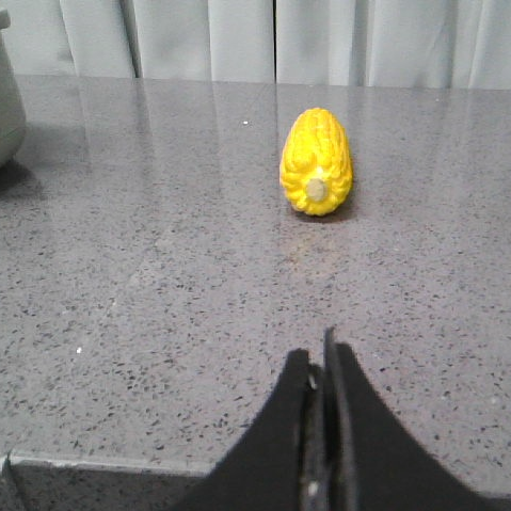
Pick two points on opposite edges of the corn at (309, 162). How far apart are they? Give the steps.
True span ~ 4.9 cm
Edges: (281, 162), (352, 162)
Apparent span = 352 - 281 = 71 px
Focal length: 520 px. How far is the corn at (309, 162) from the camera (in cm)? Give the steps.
Distance = focal length * true span / apparent span = 520 * 4.9 / 71 = 35.9 cm
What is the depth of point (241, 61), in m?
0.730
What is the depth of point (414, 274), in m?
0.296
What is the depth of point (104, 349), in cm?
23.6
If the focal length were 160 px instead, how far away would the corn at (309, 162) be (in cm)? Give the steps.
Distance = focal length * true span / apparent span = 160 * 4.9 / 71 = 11.0 cm
